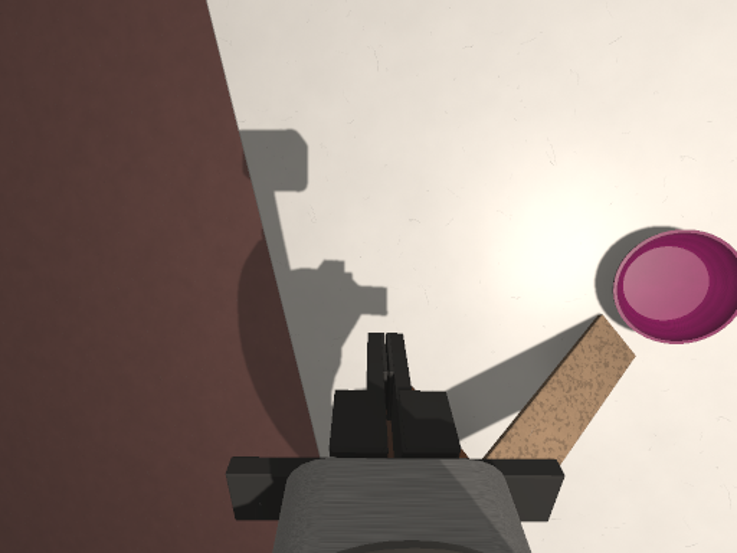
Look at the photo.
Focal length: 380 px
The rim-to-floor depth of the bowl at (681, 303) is 17 mm.
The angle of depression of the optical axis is 75°.
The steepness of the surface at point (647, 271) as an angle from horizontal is 0°.
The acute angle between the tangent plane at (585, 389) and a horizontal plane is 38°.
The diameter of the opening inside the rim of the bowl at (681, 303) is 76 mm.
